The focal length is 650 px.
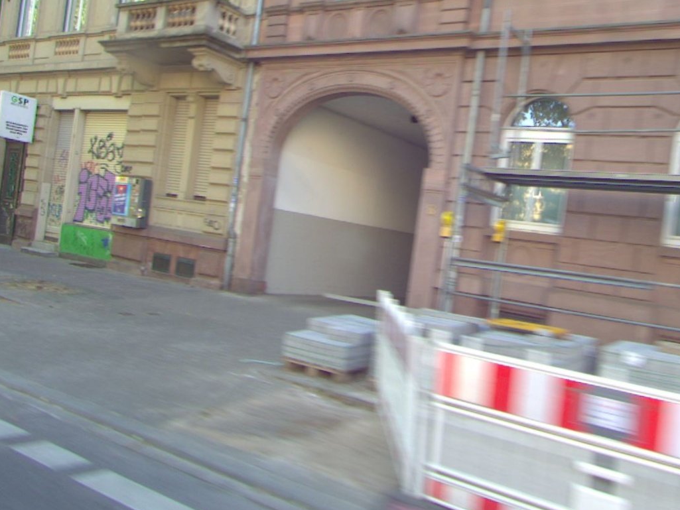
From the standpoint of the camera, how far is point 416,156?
17.0m

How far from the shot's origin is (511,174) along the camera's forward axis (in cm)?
809

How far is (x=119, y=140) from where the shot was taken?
641 inches

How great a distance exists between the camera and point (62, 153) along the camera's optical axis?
17847mm

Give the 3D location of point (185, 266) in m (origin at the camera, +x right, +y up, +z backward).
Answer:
(-3.18, -0.24, -14.27)

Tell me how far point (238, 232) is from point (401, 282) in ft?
17.6

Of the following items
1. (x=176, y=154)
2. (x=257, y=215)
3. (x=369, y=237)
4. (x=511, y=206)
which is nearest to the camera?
(x=511, y=206)

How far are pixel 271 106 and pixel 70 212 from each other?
7.17 metres

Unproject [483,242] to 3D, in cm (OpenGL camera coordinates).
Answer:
(221, 19, -984)

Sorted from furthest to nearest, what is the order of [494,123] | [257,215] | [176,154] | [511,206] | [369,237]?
[369,237] → [176,154] → [257,215] → [494,123] → [511,206]

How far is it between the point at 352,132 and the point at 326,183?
4.62ft

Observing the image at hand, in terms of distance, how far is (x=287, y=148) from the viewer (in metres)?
13.4

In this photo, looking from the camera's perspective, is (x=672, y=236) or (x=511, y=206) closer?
(x=672, y=236)

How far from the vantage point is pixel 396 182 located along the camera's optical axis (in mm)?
16412

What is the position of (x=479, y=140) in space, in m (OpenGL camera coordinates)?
(2.18, 1.71, -9.95)

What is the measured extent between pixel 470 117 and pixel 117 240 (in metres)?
8.98

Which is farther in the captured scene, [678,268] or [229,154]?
[229,154]

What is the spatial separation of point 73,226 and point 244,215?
6.03 meters

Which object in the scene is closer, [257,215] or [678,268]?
[678,268]

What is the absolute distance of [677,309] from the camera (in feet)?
26.5

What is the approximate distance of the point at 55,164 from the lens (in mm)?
17978

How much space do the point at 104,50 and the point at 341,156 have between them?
5.25 m

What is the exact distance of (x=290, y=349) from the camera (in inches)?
283
